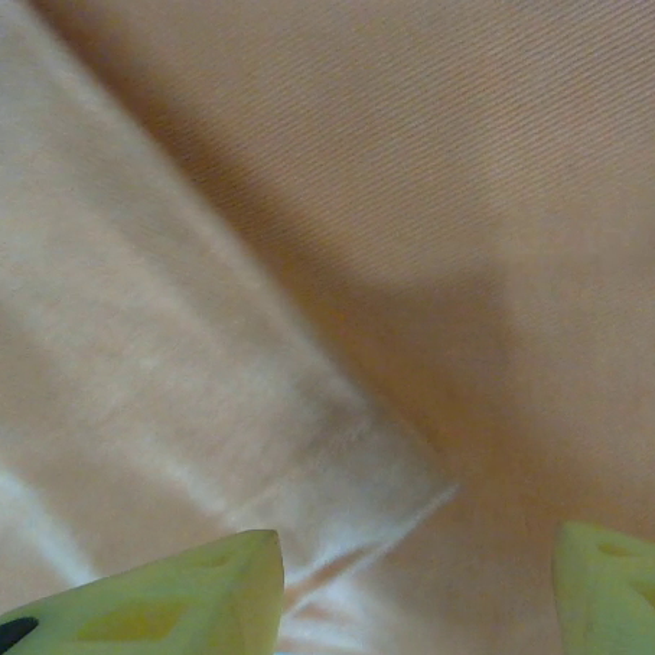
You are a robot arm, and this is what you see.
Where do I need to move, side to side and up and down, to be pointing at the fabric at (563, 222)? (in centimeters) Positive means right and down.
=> 3.3, -4.3
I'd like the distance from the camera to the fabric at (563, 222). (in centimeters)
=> 12.3
